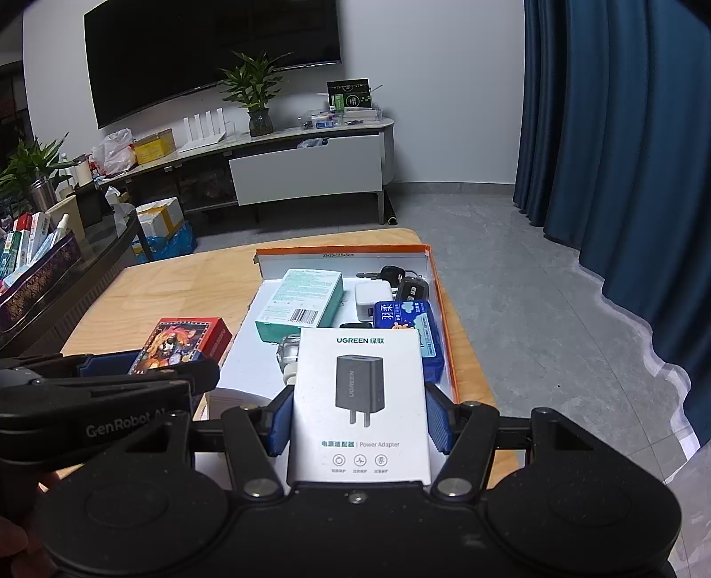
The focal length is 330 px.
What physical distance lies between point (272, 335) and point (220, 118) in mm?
1526

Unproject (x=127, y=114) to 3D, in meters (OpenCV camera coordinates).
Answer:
(-1.251, -1.070, 1.227)

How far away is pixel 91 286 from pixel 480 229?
1.435 meters

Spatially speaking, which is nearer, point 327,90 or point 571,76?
point 571,76

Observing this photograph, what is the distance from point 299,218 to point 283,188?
29.6cm

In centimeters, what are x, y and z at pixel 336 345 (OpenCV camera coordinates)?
(-0.9, 1.5, 14.2)

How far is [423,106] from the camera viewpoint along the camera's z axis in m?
1.400

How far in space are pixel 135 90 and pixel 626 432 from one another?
7.928 feet

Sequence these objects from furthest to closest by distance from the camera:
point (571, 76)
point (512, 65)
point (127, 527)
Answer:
1. point (512, 65)
2. point (571, 76)
3. point (127, 527)

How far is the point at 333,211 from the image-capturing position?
61.96 inches

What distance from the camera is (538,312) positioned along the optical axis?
3.093 ft

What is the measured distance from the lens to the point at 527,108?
3.945ft

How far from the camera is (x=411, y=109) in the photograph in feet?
4.625

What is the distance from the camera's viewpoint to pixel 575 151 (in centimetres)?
100.8

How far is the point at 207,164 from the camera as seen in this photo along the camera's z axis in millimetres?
1270

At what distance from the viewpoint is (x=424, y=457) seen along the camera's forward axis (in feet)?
0.370

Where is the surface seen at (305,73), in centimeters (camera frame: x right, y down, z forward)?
(-25.5, -114.7, 128.2)

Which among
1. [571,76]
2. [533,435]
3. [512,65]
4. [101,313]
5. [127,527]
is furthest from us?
[512,65]

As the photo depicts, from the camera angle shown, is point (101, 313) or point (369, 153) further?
point (369, 153)

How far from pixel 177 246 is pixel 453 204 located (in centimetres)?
135.0

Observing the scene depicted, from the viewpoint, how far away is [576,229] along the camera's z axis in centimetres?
118.5

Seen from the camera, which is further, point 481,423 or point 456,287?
point 456,287

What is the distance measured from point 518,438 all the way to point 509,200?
74.46 inches
